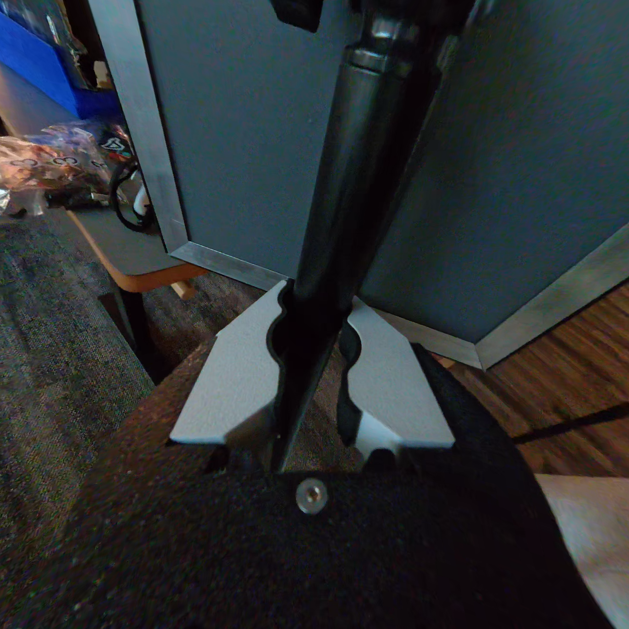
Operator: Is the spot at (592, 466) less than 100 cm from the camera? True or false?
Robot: False.
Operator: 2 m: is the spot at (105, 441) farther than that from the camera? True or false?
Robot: False.
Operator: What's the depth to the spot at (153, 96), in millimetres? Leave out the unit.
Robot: 97
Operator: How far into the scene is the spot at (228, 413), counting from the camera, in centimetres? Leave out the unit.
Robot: 6.9
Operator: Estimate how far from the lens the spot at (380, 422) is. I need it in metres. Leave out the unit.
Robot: 0.067
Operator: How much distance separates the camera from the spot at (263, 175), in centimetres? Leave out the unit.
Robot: 11.3
